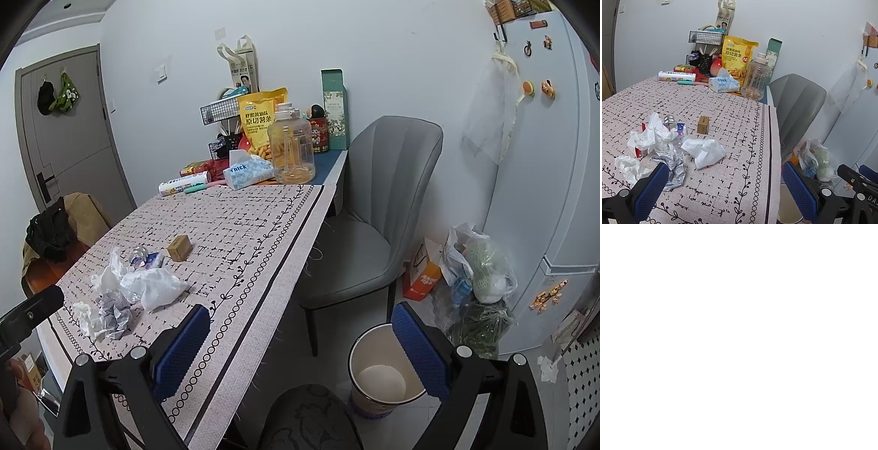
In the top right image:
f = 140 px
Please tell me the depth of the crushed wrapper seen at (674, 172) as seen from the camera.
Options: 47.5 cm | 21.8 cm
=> 21.8 cm
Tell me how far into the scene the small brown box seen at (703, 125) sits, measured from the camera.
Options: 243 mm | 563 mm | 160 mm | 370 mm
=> 370 mm
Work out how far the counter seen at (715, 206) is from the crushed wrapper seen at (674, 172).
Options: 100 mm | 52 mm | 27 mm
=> 100 mm
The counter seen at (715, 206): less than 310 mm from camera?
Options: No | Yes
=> Yes
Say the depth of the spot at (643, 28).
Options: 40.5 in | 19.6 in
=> 40.5 in
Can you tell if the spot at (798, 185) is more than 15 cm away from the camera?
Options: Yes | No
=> No
